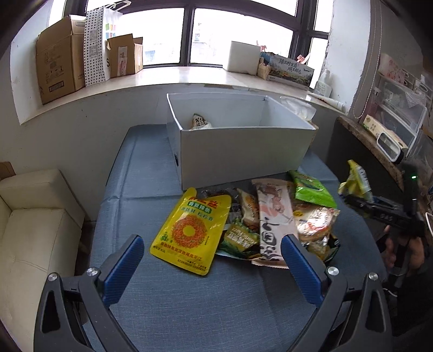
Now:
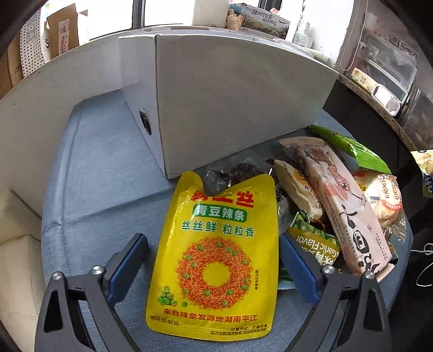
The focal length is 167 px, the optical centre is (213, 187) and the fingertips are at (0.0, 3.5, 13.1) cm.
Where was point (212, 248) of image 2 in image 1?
[190, 219]
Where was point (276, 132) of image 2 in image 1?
[256, 174]
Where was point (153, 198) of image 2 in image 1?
[172, 197]
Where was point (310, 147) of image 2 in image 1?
[268, 185]
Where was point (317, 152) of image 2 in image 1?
[270, 188]
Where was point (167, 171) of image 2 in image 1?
[182, 186]
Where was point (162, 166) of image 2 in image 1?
[180, 183]
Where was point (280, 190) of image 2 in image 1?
[239, 206]
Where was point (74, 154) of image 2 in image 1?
[132, 164]
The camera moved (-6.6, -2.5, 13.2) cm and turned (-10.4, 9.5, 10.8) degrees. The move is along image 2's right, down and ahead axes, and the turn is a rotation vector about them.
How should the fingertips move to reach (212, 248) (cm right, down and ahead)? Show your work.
In image 1: (190, 219)
Lens distortion: small
With the camera's turn undone = (190, 219) rotated by (10.4, -9.5, -10.8) degrees = (165, 195)
Parallax in y = 195 − 248 = -53 px
Pixels from centre = 195 − 187 = 8 px
Depth = (focal length × move down − pixels from centre × move ahead) / parallax = (167 × (-2.5) − 8 × 13.2) / (-53) = (-417.5 − 105.6) / (-53) = -523.1 / (-53) = 9.9 cm
Right of the camera ≈ -0.1 cm
Down from the camera ≈ 3.8 cm
Offset = (right, down, depth) − fingertips = (-0.1, 3.8, 9.9) − (0.0, 3.5, 13.1) = (-0.1, 0.3, -3.2) cm
Would closing now pinch that exact spot? maybe
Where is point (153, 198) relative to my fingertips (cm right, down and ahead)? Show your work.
In image 1: (172, 197)
Lens distortion: small
With the camera's turn undone = (172, 197) rotated by (10.4, -9.5, -10.8) degrees = (141, 177)
Parallax in y = 177 − 198 = -21 px
Pixels from centre = 177 − 187 = -10 px
Depth = (focal length × move down − pixels from centre × move ahead) / parallax = (167 × (-2.5) − (-10) × 13.2) / (-21) = (-417.5 − (-132)) / (-21) = -285.5 / (-21) = 13.6 cm
Right of the camera ≈ -5.1 cm
Down from the camera ≈ 0.9 cm
Offset = (right, down, depth) − fingertips = (-5.1, 0.9, 13.6) − (0.0, 3.5, 13.1) = (-5.1, -2.6, 0.5) cm
Would closing now pinch that exact spot? no
